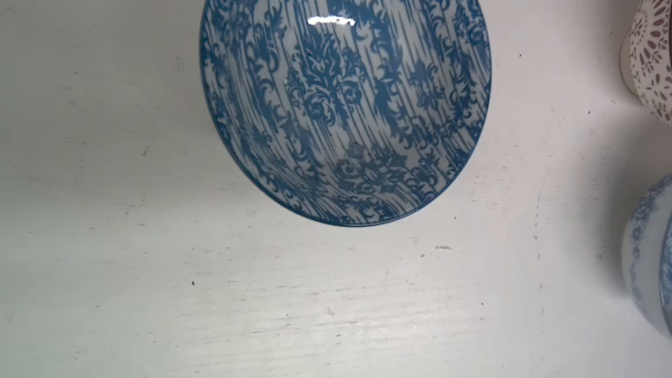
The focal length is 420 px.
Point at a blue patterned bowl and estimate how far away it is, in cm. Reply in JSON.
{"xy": [347, 41], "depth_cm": 20.5}
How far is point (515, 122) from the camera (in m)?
0.254
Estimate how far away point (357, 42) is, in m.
0.206
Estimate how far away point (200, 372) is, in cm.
20.5
